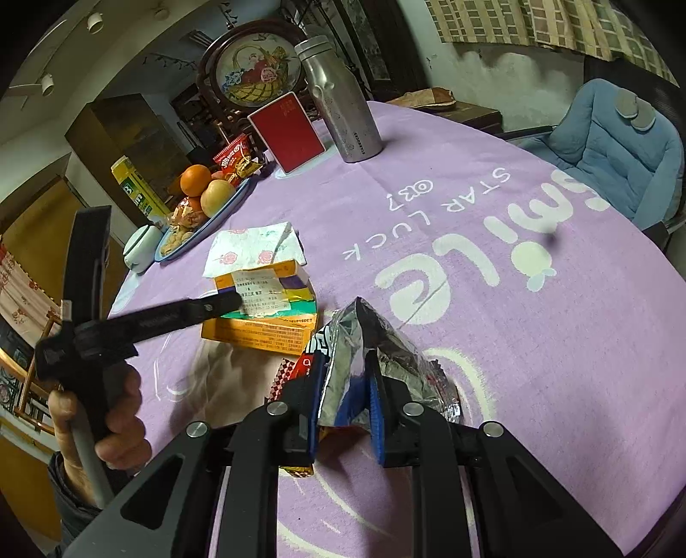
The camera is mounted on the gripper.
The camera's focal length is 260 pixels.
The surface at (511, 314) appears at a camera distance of 14 centimeters.
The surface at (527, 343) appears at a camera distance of 13 centimeters.
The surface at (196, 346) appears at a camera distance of 26 centimeters.
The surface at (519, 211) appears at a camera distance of 18 centimeters.
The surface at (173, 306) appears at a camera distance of 14 centimeters.
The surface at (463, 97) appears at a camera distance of 108 centimeters.
